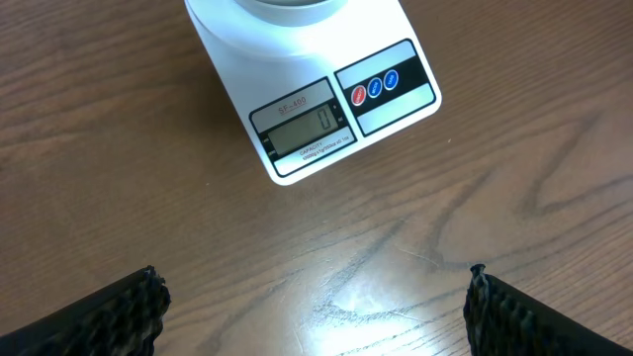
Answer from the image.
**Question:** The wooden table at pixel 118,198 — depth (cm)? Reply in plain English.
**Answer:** The estimated depth of the wooden table at pixel 118,198 from the camera is 25.4 cm.

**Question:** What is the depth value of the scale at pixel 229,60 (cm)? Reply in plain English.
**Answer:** The estimated depth of the scale at pixel 229,60 from the camera is 24.1 cm.

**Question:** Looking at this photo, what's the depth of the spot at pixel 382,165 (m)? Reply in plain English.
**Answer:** The spot at pixel 382,165 sits 0.267 m from the camera.

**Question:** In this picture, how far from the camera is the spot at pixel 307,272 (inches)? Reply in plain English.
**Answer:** The distance between the lens and the spot at pixel 307,272 is 10.2 in.

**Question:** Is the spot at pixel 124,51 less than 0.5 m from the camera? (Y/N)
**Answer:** Y

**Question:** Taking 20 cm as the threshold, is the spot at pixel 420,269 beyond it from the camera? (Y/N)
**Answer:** Y

